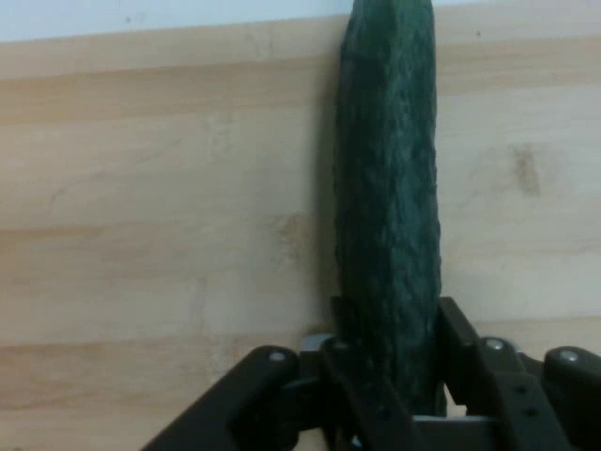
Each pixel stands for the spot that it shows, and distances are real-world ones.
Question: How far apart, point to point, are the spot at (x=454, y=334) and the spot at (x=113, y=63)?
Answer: 0.166 meters.

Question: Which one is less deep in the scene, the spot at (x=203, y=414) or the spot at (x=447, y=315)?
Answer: The spot at (x=203, y=414).

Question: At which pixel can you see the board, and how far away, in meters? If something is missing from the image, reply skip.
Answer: (x=161, y=216), 0.208 meters

